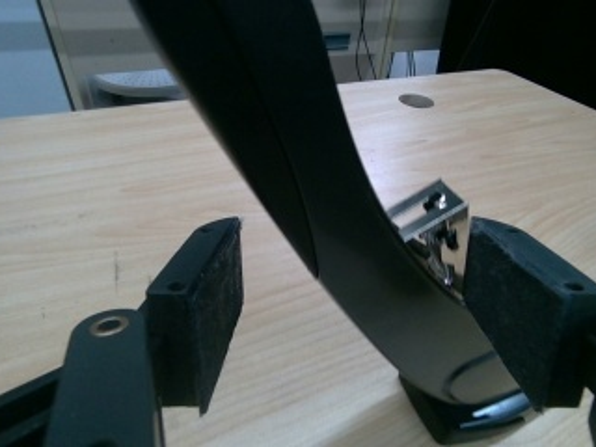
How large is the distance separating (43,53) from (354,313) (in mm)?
1395

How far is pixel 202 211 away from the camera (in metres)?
0.339

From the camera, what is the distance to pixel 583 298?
0.064m

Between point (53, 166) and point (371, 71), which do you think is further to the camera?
point (371, 71)

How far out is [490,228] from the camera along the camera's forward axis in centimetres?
9.1

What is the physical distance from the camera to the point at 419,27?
162.7 cm

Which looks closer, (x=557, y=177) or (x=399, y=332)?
(x=399, y=332)

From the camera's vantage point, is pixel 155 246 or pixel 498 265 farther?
pixel 155 246

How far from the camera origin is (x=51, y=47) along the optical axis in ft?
3.859

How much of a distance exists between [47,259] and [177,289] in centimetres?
26.7

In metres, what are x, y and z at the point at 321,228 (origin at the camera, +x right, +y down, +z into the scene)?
(0.005, 0.001, 0.087)

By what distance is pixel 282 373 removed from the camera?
0.749 feet

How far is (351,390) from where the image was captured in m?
0.223

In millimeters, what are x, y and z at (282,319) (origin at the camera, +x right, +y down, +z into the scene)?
(-10, 61, 258)

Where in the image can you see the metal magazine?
(433, 228)

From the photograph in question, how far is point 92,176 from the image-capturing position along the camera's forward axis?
1.218ft

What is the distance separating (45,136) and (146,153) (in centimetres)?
11.2
